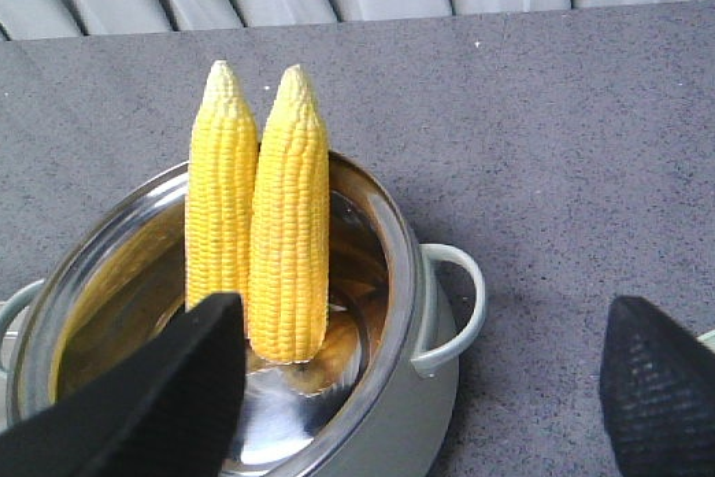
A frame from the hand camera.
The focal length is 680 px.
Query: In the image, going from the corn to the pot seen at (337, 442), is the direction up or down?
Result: Down
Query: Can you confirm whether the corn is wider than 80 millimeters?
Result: No
